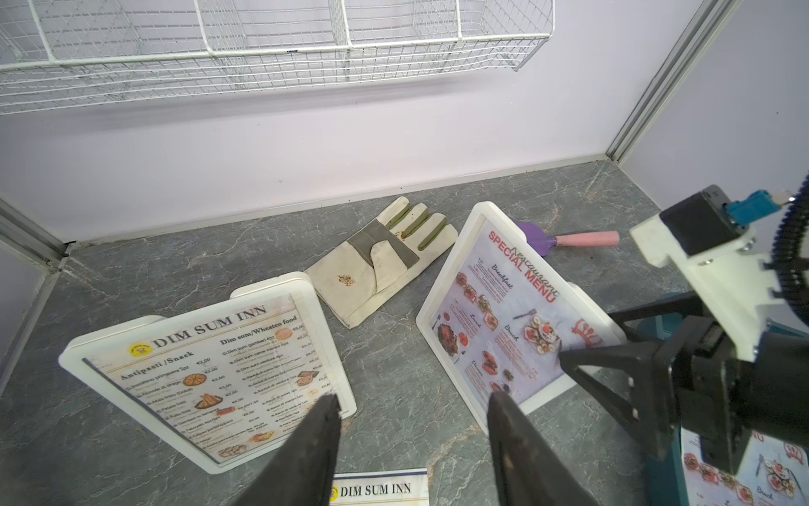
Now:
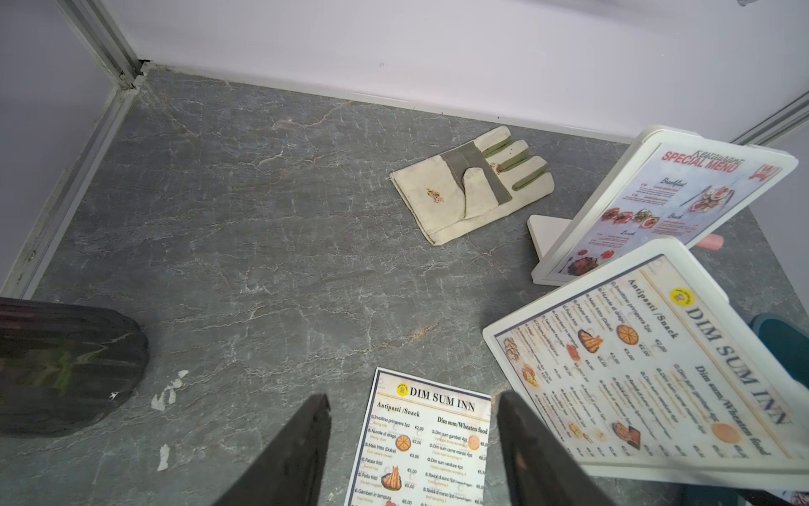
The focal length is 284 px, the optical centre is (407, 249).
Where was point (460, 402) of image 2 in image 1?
[395, 487]
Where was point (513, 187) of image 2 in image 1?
[419, 248]
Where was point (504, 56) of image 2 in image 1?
[380, 143]
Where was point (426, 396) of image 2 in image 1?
[358, 492]
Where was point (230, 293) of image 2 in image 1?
[149, 446]
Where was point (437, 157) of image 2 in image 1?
[344, 243]
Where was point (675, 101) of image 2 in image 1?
[544, 129]
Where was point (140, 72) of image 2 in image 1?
[66, 254]
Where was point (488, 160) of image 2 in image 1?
[392, 230]
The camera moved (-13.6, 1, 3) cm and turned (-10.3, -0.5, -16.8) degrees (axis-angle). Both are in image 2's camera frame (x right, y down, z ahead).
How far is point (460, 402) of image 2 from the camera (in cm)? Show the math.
Same point in image 1: (395, 487)
Lens distortion: small, but non-square pixels can throw off triangulation
Depth by eye ≈ 33.1 cm
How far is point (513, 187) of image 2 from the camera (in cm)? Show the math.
Same point in image 1: (419, 248)
Lens distortion: small
With the camera's turn undone = (419, 248) rotated by (10.3, 0.5, 16.8) degrees = (429, 201)
Parallax in x = 429 - 513 = -84 px
Pixels from centre = 429 - 407 = 22 px
Depth = (focal length · move right - pixels from centre · move ahead) / parallax = (284 · (-13.6) - 22 · 3) / (-84) = (-3862.4 - 66) / (-84) = -3928.4 / (-84) = 46.8 cm
